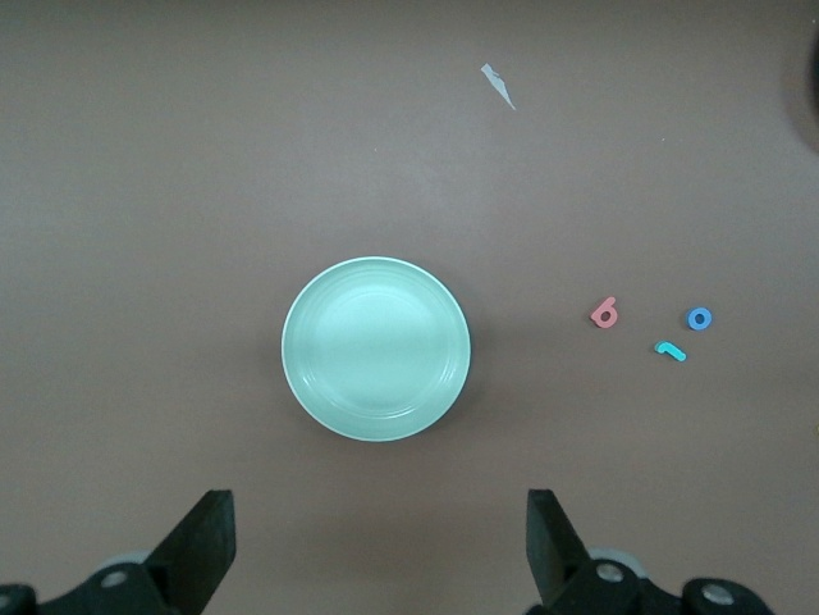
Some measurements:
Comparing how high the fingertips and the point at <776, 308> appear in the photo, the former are lower.
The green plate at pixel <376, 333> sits 38 cm from the gripper's fingertips.
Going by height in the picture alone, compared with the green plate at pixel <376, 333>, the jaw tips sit lower.
